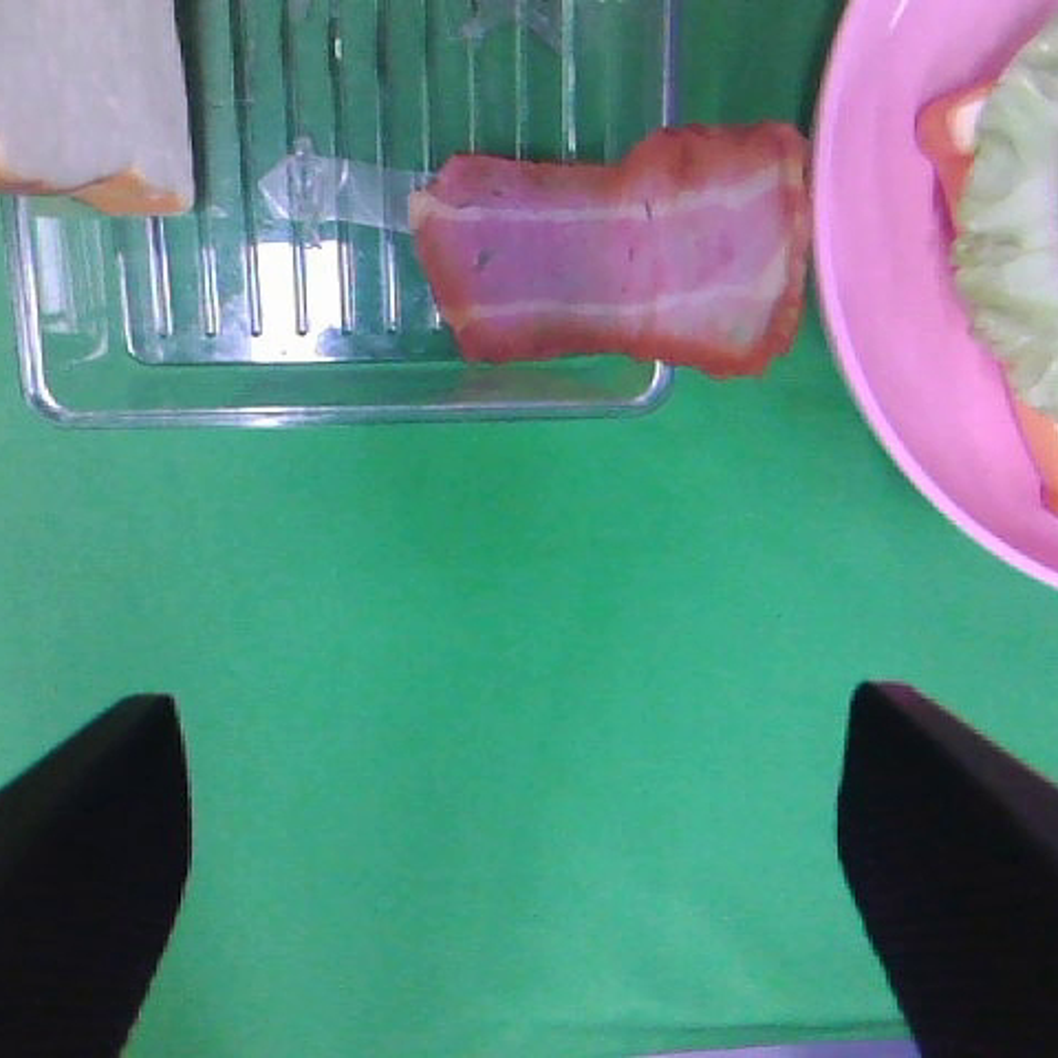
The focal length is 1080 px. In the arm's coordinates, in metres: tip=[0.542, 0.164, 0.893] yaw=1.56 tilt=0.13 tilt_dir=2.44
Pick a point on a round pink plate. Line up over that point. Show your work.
Round pink plate: pixel (929, 391)
Spot straight below the gripper: (447, 441)
Gap right in the image ≈ 0.118 m
Gap up in the image ≈ 0.016 m
Image right, in the arm's axes = (cos(yaw), sin(yaw)) = (cos(1.56), sin(1.56)) = (0.011, 1.000)
Image up, in the arm's axes = (-sin(yaw), cos(yaw)) = (-1.000, 0.011)
Move = gap right · image right + gap up · image up = 0.118 · (0.011, 1.000) + 0.016 · (-1.000, 0.011) = (-0.015, 0.118) m
New position = tip + move = (0.542, 0.164) + (-0.015, 0.118) = (0.527, 0.282) m
Distance to move = √((-0.015)² + 0.118²) = 0.119 m
Lined up before the move (within 0.02 m)? 0.119 ≥ 0.02, so no
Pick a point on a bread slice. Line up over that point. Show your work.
Bread slice: pixel (34, 98)
Spot straight below the gripper: (447, 441)
Gap right in the image ≈ -0.069 m
Gap up in the image ≈ 0.074 m
Image right, in the arm's axes = (cos(yaw), sin(yaw)) = (cos(1.56), sin(1.56)) = (0.011, 1.000)
Image up, in the arm's axes = (-sin(yaw), cos(yaw)) = (-1.000, 0.011)
Move = gap right · image right + gap up · image up = -0.069 · (0.011, 1.000) + 0.074 · (-1.000, 0.011) = (-0.075, -0.068) m
New position = tip + move = (0.542, 0.164) + (-0.075, -0.068) = (0.467, 0.096) m
Distance to move = √((-0.075)² + (-0.068)²) = 0.101 m
Lined up before the move (within 0.02 m)? 0.101 ≥ 0.02, so no
